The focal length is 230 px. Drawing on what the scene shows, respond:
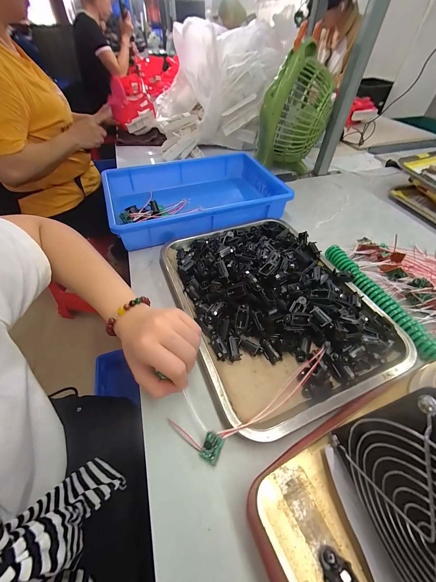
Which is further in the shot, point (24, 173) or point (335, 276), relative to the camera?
point (24, 173)

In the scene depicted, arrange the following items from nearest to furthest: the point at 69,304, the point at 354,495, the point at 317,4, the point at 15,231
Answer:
the point at 354,495 → the point at 15,231 → the point at 317,4 → the point at 69,304

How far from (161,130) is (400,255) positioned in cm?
87.1

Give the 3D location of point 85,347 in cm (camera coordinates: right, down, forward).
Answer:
(-70.7, 29.7, 124.8)

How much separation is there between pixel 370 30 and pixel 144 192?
57.8cm

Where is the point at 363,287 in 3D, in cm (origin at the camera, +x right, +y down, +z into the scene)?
(22.8, -0.6, 36.7)

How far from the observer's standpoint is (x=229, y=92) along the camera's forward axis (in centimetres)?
72.6

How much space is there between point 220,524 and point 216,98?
90.4cm

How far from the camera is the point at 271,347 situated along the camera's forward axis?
0.302 m

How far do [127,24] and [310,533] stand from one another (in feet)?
7.068

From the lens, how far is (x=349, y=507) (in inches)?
6.64

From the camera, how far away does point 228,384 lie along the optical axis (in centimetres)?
28.4

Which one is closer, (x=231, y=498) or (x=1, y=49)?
(x=231, y=498)

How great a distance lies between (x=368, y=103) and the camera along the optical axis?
1.015 m

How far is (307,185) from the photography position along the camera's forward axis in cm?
64.8

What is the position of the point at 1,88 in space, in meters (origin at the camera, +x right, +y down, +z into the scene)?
(-0.487, -0.455, 0.527)

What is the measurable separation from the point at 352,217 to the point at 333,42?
4.718ft

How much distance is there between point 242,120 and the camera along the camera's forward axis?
731 mm

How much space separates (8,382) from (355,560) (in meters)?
0.307

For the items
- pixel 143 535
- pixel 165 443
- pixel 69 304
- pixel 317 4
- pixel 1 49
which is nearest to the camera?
pixel 165 443

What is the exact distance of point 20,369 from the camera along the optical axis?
233 millimetres

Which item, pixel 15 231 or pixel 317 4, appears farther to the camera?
pixel 317 4

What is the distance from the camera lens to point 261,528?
6.41 inches
